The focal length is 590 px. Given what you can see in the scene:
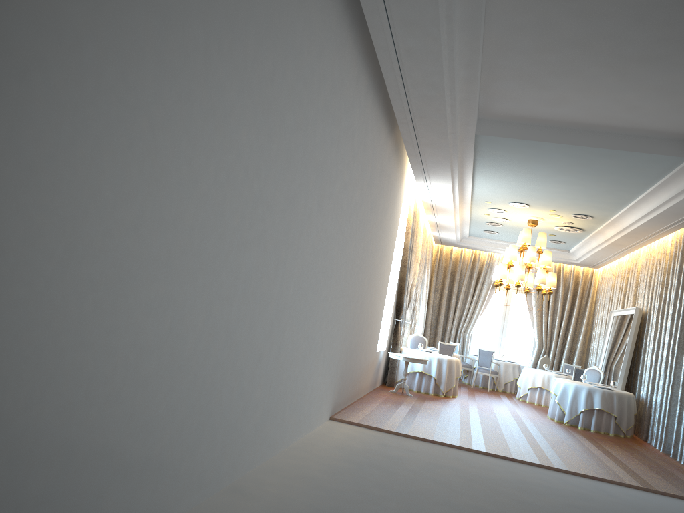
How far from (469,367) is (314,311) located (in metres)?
11.7

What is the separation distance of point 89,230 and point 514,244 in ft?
53.7

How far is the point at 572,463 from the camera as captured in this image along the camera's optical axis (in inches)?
304

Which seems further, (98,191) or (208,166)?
(208,166)

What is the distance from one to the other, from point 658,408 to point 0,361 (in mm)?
11575

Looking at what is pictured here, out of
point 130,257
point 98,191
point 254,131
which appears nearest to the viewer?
point 98,191

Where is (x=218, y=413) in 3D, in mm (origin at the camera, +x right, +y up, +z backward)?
(-842, -1075, -4049)

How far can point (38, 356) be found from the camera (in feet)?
7.30

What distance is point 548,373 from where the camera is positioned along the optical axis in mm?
14675

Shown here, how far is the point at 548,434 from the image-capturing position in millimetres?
9938

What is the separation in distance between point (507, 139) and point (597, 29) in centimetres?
295

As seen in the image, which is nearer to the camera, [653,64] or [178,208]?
[178,208]

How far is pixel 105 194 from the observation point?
246cm

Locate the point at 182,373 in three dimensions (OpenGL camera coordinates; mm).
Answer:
(-921, -675, -3412)

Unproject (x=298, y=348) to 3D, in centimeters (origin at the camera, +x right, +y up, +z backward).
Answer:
(-42, -90, -579)

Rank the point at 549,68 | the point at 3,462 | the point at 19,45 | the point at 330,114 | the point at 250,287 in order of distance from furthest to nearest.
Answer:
the point at 549,68 > the point at 330,114 > the point at 250,287 > the point at 3,462 > the point at 19,45

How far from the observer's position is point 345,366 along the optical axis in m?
8.37

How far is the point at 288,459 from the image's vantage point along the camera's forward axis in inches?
216

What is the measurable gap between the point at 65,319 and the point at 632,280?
14.4 meters

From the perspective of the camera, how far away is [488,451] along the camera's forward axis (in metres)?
7.50

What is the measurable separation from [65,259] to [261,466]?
3379mm

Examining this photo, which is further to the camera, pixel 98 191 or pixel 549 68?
pixel 549 68

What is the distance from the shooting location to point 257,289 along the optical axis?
441cm
